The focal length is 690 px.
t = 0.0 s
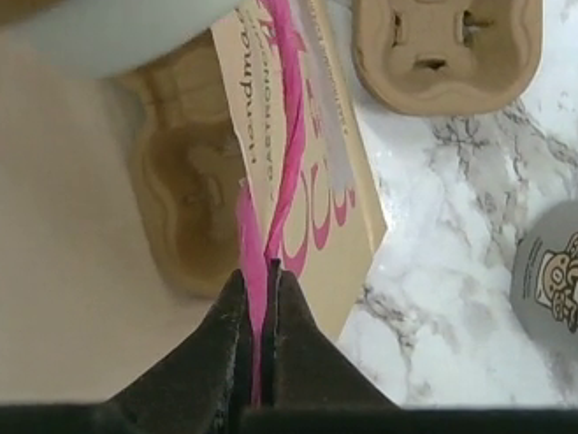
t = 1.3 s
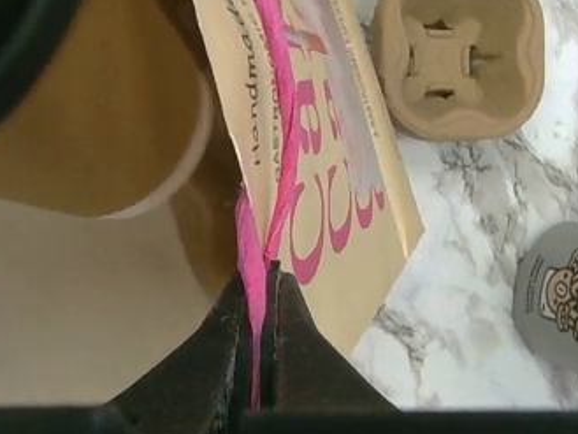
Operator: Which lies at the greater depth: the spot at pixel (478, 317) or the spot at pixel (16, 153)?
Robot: the spot at pixel (478, 317)
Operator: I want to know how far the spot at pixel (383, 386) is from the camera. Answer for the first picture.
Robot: 46.5 cm
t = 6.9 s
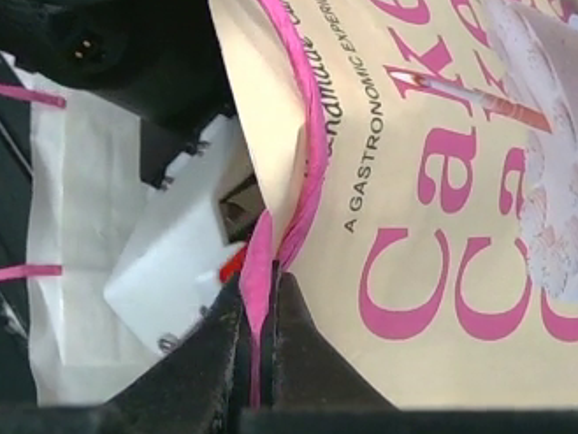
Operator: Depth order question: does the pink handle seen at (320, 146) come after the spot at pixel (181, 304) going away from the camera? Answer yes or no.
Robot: no
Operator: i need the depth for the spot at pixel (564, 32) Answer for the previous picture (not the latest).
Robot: 49.1 cm
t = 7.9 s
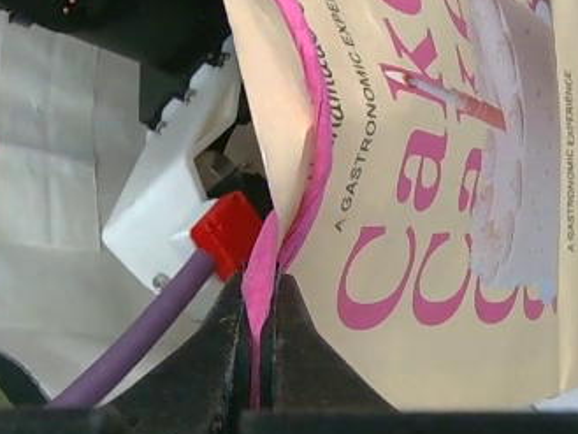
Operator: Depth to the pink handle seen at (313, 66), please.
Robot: 15.6 cm
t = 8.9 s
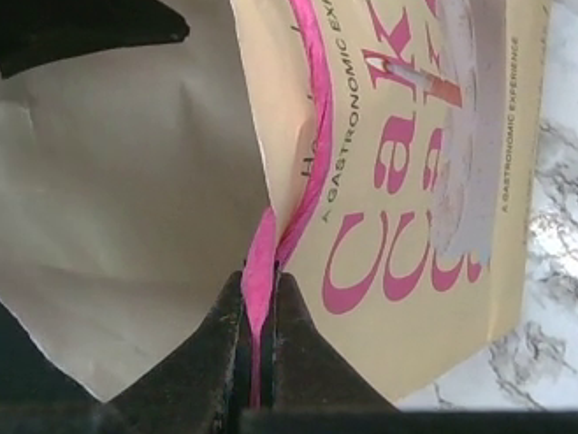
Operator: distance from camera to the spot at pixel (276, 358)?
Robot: 9.5 cm
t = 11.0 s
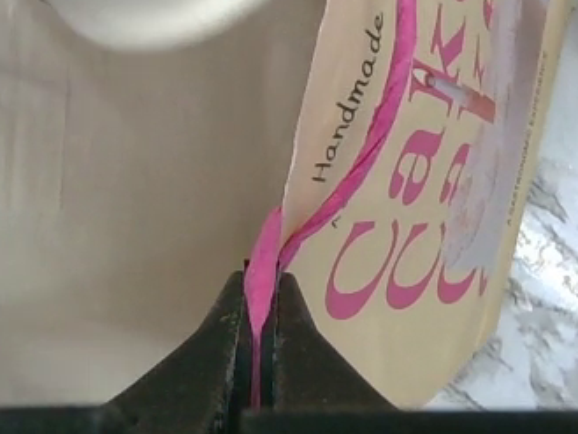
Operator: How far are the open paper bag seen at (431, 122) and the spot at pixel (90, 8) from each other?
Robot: 9.8 cm
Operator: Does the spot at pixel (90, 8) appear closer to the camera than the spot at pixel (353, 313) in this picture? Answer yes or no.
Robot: yes
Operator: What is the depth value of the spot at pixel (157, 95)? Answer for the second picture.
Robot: 17.8 cm
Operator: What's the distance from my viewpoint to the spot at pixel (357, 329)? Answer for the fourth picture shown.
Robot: 18.0 cm
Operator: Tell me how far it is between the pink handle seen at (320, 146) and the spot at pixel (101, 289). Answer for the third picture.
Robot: 15.8 cm
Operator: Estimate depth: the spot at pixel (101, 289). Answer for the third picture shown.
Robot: 27.5 cm
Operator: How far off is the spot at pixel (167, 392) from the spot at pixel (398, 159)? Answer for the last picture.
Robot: 10.8 cm
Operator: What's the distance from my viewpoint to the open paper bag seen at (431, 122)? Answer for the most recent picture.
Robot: 18.8 cm
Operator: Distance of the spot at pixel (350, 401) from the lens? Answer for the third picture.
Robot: 8.1 cm
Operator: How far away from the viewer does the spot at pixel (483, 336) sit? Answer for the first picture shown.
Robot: 46.8 cm
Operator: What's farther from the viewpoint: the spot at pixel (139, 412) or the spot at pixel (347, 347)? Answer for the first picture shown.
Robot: the spot at pixel (347, 347)
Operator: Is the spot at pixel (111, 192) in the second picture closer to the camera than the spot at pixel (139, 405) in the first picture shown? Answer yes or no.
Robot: no
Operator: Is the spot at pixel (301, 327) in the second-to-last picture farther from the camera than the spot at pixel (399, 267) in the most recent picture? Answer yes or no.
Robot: no
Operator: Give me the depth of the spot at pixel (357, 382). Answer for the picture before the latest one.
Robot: 8.7 cm
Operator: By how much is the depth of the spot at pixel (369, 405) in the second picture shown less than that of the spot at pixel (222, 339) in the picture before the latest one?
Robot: 2.4 cm
